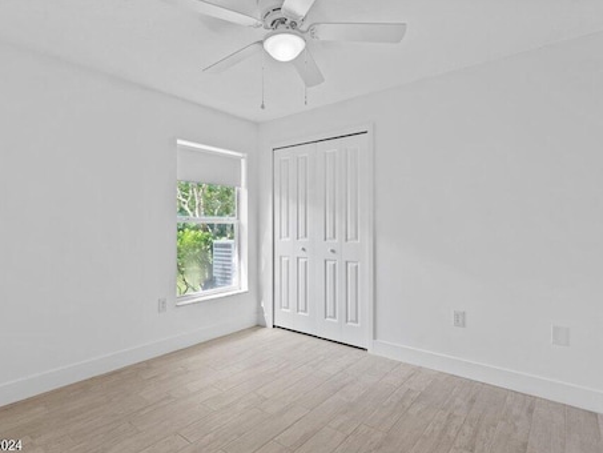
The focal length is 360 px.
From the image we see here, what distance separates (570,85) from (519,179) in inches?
26.0

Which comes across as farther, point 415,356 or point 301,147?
point 301,147

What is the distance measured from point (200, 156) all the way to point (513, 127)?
111 inches

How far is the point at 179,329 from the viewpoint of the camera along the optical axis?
3.40 metres

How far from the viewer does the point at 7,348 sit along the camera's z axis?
235cm

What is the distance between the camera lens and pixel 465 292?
2.83 metres

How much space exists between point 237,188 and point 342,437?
9.39 ft

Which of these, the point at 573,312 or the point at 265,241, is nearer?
the point at 573,312

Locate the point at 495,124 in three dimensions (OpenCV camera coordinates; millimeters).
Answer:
(1450, -763, 2709)

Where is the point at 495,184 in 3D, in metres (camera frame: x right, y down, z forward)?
(1.45, -0.31, 2.70)

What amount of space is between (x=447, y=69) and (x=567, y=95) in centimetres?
84

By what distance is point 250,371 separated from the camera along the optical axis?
2.90 m

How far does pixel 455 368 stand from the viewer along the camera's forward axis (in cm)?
286

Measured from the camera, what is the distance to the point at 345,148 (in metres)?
3.51

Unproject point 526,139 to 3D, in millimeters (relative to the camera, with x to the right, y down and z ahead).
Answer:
(1597, -621, 2581)

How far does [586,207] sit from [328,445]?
7.23ft

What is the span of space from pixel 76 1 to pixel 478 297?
3.27 meters

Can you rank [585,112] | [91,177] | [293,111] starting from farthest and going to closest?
1. [293,111]
2. [91,177]
3. [585,112]

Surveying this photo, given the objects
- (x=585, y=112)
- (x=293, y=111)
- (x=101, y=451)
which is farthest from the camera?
(x=293, y=111)

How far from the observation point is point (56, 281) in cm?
260

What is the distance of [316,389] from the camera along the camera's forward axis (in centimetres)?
260

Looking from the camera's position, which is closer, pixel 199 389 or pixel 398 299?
pixel 199 389

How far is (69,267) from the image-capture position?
267 cm
